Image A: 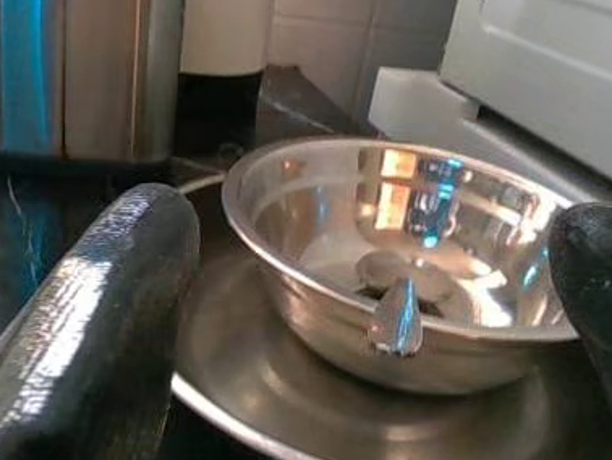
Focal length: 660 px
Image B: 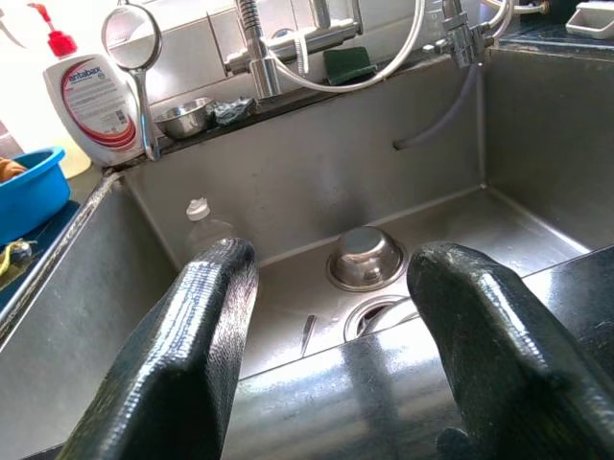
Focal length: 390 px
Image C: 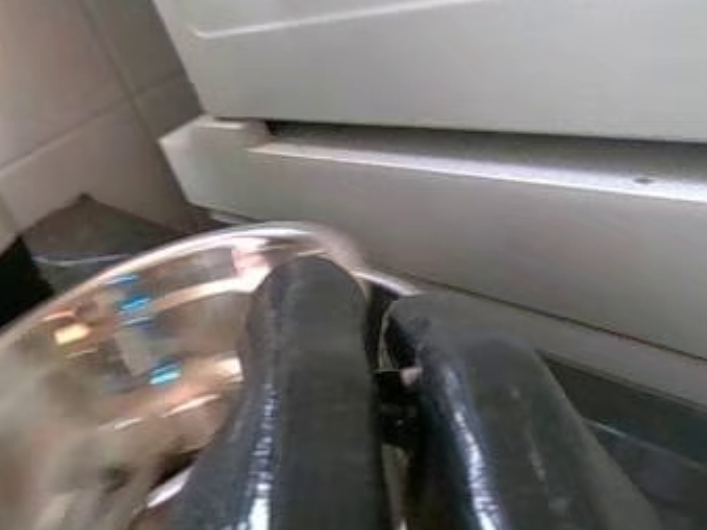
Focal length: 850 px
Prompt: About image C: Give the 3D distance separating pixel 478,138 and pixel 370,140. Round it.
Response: around 3 inches

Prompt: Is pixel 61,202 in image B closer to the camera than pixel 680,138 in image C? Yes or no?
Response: no

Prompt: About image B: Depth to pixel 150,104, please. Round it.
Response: around 21 inches

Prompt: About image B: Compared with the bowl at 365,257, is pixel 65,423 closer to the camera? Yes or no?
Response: yes

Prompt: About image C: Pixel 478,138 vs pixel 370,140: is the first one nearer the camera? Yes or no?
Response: yes

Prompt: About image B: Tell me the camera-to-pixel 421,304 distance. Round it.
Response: around 4 inches

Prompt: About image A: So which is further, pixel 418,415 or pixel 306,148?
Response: pixel 306,148

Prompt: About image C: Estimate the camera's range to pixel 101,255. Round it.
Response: around 20 inches

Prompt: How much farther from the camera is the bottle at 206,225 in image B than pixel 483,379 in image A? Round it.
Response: 12 inches

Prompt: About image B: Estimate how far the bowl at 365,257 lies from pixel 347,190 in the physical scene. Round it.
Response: around 5 inches

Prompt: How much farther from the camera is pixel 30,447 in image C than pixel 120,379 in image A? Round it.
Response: 7 inches

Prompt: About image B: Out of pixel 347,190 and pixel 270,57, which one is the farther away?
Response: pixel 347,190

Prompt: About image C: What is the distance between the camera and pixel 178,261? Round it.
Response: around 10 inches

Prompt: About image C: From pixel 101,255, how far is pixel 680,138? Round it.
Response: around 14 inches

